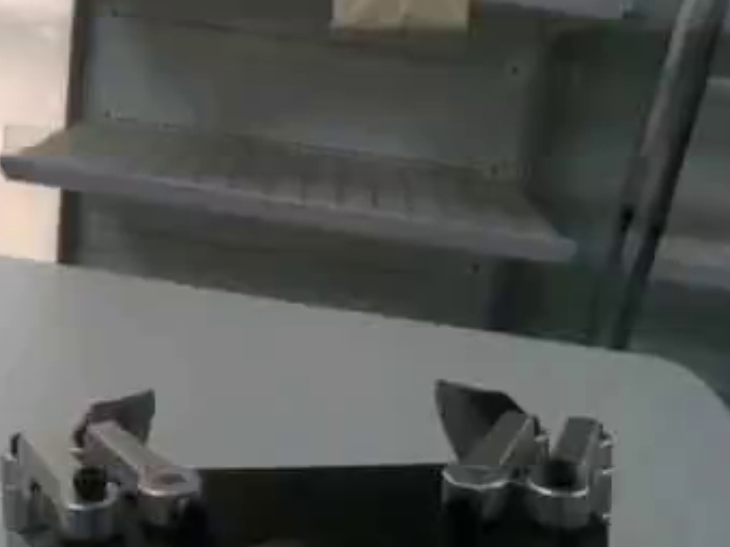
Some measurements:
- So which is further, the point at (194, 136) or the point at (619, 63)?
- The point at (194, 136).
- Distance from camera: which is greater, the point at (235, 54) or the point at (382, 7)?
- The point at (235, 54).
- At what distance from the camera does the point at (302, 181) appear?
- 1197 mm.
